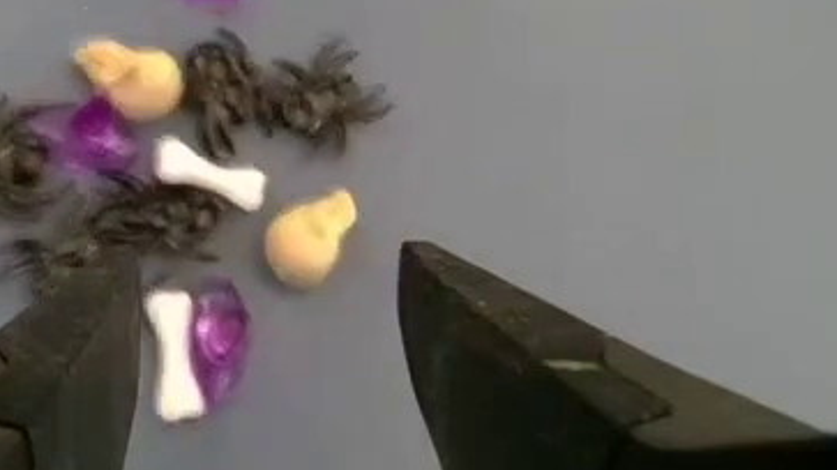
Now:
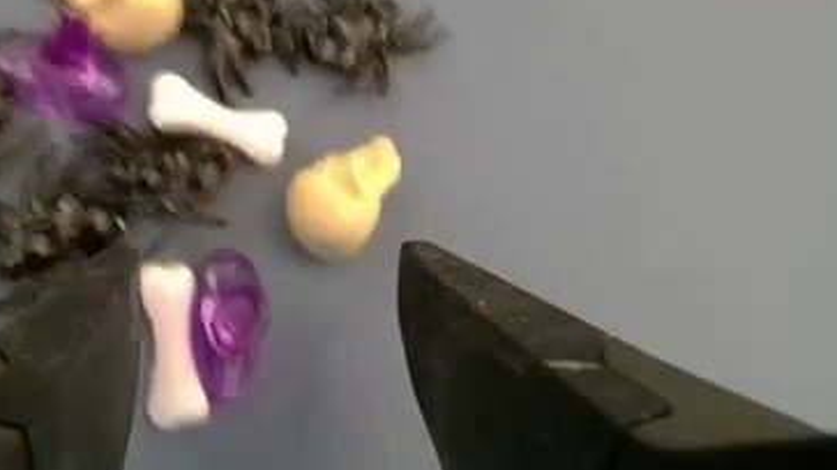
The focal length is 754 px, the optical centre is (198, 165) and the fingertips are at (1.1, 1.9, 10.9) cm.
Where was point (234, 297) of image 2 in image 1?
[225, 317]
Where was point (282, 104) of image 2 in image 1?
[261, 162]
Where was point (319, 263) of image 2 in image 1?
[292, 292]
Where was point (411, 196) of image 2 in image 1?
[366, 238]
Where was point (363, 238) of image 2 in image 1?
[326, 272]
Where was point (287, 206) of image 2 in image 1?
[265, 245]
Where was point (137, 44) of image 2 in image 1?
[147, 114]
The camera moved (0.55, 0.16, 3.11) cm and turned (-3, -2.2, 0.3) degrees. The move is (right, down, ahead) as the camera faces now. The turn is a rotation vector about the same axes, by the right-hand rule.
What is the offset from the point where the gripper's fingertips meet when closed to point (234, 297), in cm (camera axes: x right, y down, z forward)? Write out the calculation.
In image 1: (225, 317)
Lens distortion: small, but the parallax is too slight for a reliable depth
Depth by eye ≈ 12.3 cm
Right of the camera = (x − centre x) × depth / focal length = (234 − 198) × 12.3 / 754 = 0.6 cm
Down from the camera = (y − centre y) × depth / focal length = (297 − 165) × 12.3 / 754 = 2.2 cm
From the fingertips = (right, down, depth) − fingertips = (0.6, 2.2, 12.3) − (1.1, 1.9, 10.9) = (-0.5, 0.3, 1.4) cm
If I closed now, would that point be between the fingertips? maybe
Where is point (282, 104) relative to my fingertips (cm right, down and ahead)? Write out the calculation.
In image 1: (261, 162)
Lens distortion: small
Without the rotation = (261, 162) rotated by (3, 2.2, -0.3) degrees = (290, 122)
Disparity in y = 122 − 104 = 18 px
Pixels from centre = 122 − 165 = -43 px
Depth = (focal length × move down − pixels from centre × move ahead) / disparity = (754 × 0.16 − (-43) × 3.11) / 18 = (120.64 − (-133.73)) / 18 = 254.37 / 18 = 14.1 cm
Right of the camera = (x − centre x) × depth / focal length = (282 − 198) × 14.1 / 754 = 1.6 cm
Down from the camera = (y − centre y) × depth / focal length = (104 − 165) × 14.1 / 754 = -1.1 cm
From the fingertips = (right, down, depth) − fingertips = (1.6, -1.1, 14.1) − (1.1, 1.9, 10.9) = (0.5, -3.0, 3.2) cm
If I closed now, would that point be between the fingertips? no
